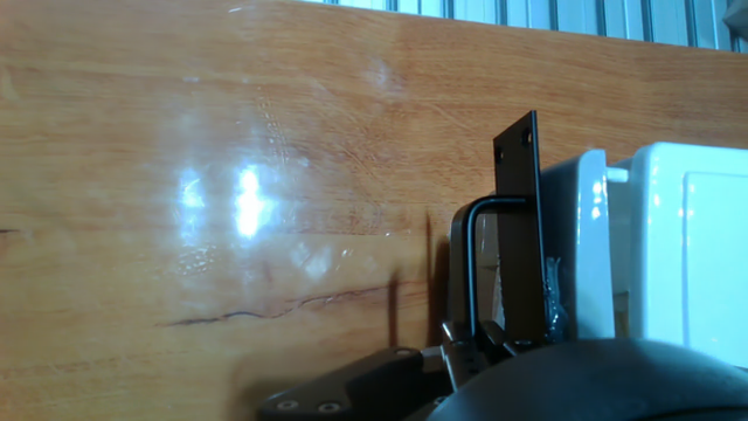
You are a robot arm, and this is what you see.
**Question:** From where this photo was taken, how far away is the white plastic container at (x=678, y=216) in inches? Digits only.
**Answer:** 7.4

